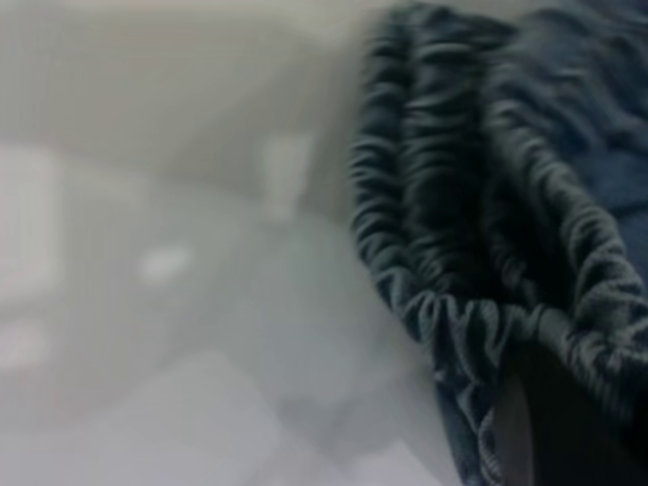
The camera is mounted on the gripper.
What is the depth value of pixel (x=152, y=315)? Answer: 0.148 m
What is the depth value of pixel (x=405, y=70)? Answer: 0.155 m
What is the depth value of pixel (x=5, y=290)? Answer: 0.134 m
